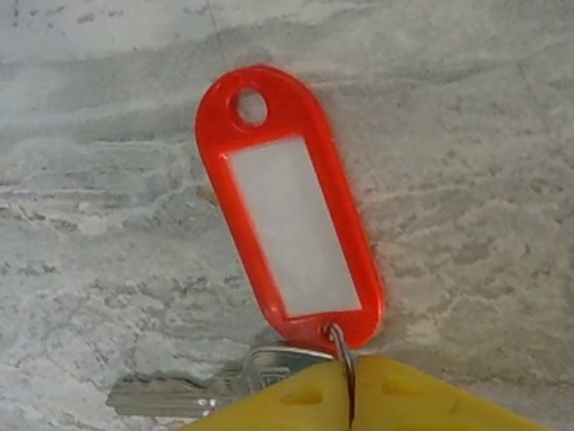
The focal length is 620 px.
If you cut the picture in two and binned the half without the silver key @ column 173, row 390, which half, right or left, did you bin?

right

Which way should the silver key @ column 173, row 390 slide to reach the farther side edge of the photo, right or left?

right

